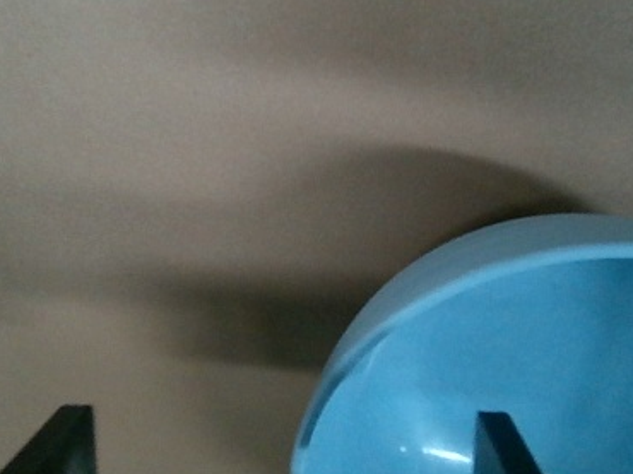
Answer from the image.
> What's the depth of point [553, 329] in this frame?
~20.0 cm
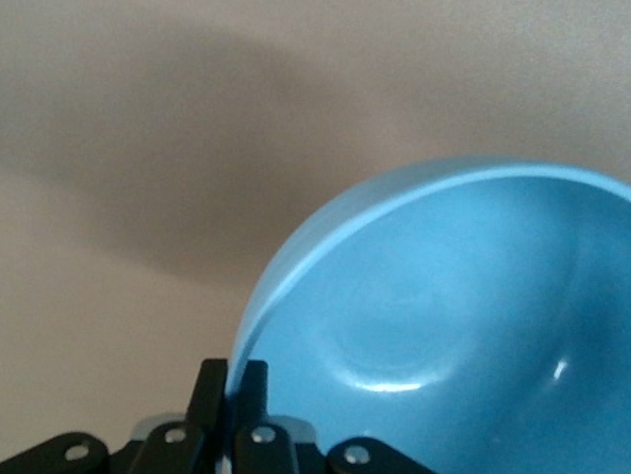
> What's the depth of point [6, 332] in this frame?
~34.1 cm
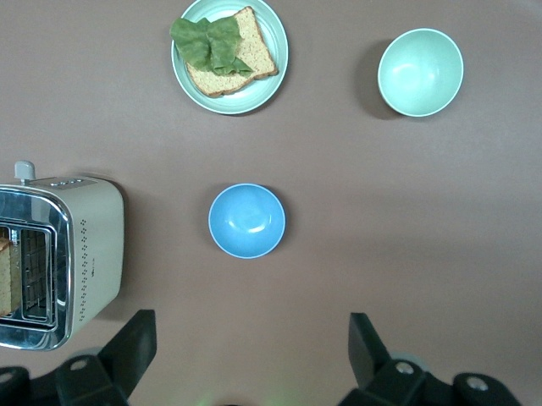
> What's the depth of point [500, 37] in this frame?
~55.9 cm
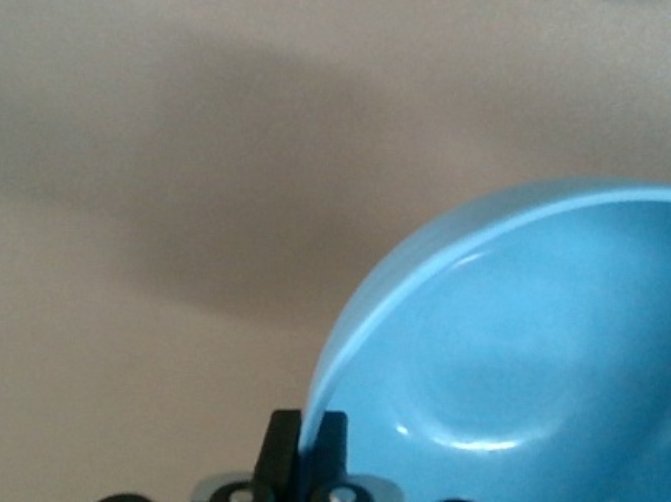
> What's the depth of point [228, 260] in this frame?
~34.1 cm
